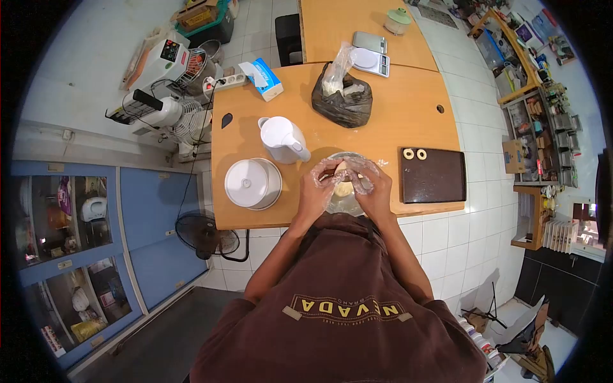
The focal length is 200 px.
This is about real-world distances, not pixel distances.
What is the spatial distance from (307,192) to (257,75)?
1.969 feet

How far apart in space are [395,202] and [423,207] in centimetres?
13.7

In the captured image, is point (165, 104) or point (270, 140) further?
point (165, 104)

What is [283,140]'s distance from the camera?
22.62 inches

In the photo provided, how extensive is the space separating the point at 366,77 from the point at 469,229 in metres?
1.667

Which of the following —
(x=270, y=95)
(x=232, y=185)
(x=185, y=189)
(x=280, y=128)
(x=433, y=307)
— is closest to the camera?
(x=433, y=307)

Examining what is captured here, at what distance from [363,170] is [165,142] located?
1762 millimetres

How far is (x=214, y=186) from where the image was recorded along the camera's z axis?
80.1cm

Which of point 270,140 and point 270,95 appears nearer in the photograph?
point 270,140

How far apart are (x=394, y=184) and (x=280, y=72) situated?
0.736 metres

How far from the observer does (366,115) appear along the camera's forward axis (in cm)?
70.5

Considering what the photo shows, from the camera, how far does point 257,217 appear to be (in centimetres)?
80.4

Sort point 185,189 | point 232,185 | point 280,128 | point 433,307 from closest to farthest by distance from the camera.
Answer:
1. point 433,307
2. point 280,128
3. point 232,185
4. point 185,189

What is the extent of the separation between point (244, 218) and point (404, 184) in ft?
2.279

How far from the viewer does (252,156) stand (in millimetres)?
782

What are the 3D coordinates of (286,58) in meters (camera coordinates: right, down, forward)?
(-0.177, -1.020, 1.159)

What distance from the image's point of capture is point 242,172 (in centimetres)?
66.0

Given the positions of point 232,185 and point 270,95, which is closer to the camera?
point 232,185

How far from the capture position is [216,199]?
0.800 m

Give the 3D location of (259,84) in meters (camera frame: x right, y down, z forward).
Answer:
(-0.204, -0.457, 0.669)

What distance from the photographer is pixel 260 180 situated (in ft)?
2.155

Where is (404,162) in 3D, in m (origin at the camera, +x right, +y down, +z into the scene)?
(0.398, -0.151, 0.752)

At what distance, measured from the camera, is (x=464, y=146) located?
4.535ft
